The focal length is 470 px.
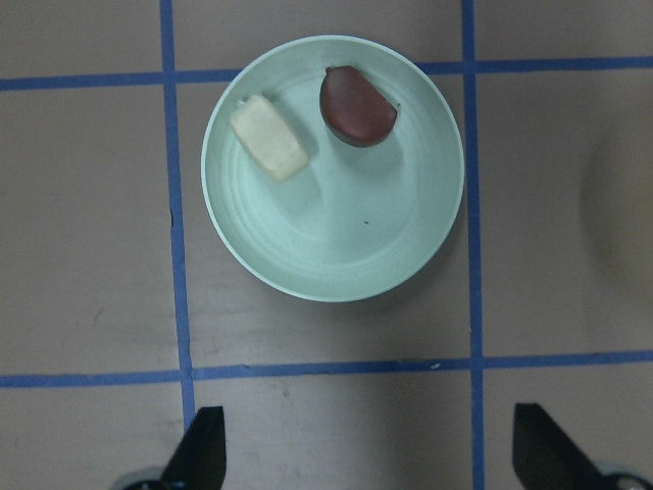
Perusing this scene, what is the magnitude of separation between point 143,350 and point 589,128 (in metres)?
0.41

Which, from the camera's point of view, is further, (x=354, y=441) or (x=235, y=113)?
(x=354, y=441)

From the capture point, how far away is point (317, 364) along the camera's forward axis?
390 millimetres

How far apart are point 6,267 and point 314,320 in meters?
0.25

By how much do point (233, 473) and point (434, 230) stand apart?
10.27 inches

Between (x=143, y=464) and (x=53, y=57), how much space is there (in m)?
0.34

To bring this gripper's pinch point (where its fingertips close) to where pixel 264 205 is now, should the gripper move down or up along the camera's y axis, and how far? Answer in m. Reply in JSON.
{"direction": "up", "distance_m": 0.089}

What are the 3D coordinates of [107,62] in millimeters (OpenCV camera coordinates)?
(-178, -144, 375)

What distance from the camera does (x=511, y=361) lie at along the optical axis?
0.39 metres

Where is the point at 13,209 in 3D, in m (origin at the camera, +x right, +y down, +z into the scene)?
(-0.256, -0.028, 0.380)

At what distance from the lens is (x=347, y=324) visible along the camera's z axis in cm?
38.8

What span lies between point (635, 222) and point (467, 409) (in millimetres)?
207

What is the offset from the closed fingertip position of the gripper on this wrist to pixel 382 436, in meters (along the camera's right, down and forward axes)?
(0.031, 0.102, 0.233)

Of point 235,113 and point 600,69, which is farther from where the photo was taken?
point 600,69

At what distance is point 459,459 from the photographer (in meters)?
0.40

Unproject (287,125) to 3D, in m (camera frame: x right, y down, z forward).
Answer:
(-0.031, -0.086, 0.340)

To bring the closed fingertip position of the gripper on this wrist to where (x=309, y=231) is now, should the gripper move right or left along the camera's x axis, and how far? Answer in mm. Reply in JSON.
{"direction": "left", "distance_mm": 29}

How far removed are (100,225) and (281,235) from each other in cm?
14.7

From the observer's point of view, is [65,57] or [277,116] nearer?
[277,116]

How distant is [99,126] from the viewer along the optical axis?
37.7 centimetres

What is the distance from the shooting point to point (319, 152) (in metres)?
0.38

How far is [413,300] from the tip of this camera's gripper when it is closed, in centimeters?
23.4

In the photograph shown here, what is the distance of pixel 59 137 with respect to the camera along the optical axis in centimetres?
37.7

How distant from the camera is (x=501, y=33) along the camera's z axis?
376 millimetres

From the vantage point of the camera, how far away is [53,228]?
15.01 inches
